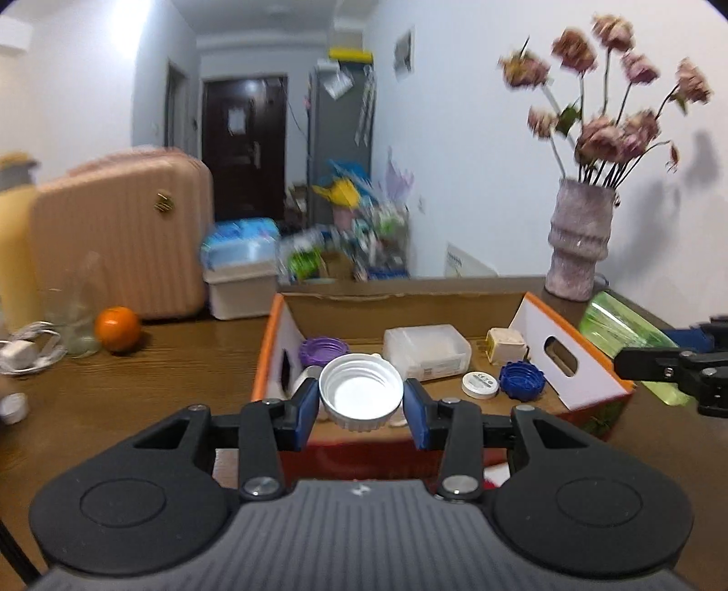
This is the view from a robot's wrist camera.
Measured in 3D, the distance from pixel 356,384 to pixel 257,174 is 4.54 m.
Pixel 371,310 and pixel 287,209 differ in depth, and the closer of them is pixel 371,310.
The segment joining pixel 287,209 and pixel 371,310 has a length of 4.03 m.
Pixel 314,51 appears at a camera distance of 3.53 m.
